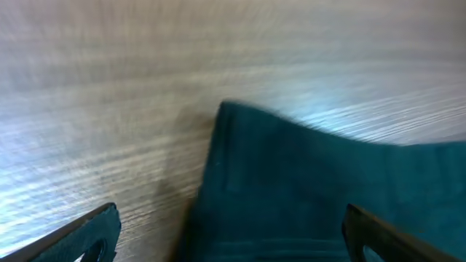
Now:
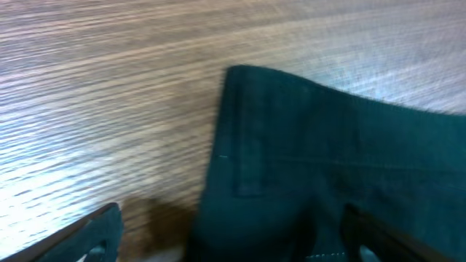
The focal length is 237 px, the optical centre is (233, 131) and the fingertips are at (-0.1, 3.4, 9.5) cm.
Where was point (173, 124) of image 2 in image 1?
[178, 137]
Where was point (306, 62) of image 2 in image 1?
[277, 97]
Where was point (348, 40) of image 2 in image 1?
[307, 83]
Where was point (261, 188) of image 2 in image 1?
[242, 189]
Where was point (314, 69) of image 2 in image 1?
[282, 103]
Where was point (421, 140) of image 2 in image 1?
[351, 161]
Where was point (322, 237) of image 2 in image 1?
[285, 225]
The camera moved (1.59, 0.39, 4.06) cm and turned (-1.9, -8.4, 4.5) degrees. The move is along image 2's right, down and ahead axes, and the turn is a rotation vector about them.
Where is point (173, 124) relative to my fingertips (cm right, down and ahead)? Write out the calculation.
Match in image 1: (178, 137)
Lens distortion: small
Without the rotation = (178, 137) rotated by (1.9, 8.4, -4.5) degrees = (214, 132)
Parallax in x = 214 - 173 = 41 px
Pixels from centre = 214 - 233 = -19 px
Depth = (focal length × move right - pixels from centre × move ahead) / parallax = (237 × 1.59 - (-19) × 4.06) / 41 = (376.83 - (-77.14)) / 41 = 453.97 / 41 = 11.1 cm
Right of the camera = (x - centre x) × depth / focal length = (173 - 233) × 11.1 / 237 = -2.8 cm
Down from the camera = (y - centre y) × depth / focal length = (124 - 131) × 11.1 / 237 = -0.3 cm
From the fingertips = (right, down, depth) - fingertips = (-2.8, -0.3, 11.1) - (-0.1, 3.4, 9.5) = (-2.7, -3.7, 1.6) cm
Between the fingers? no
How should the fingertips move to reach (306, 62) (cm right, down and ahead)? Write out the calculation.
Match in image 1: (277, 97)
Lens distortion: small
Without the rotation = (277, 97) rotated by (1.9, 8.4, -4.5) degrees = (311, 83)
Parallax in y = 83 - 62 = 21 px
Pixels from centre = 83 - 131 = -48 px
Depth = (focal length × move down - pixels from centre × move ahead) / parallax = (237 × 0.39 - (-48) × 4.06) / 21 = (92.43 - (-194.88)) / 21 = 287.31 / 21 = 13.7 cm
Right of the camera = (x - centre x) × depth / focal length = (306 - 233) × 13.7 / 237 = 4.2 cm
Down from the camera = (y - centre y) × depth / focal length = (62 - 131) × 13.7 / 237 = -4.0 cm
From the fingertips = (right, down, depth) - fingertips = (4.2, -4.0, 13.7) - (-0.1, 3.4, 9.5) = (4.3, -7.4, 4.2) cm
Between the fingers? no
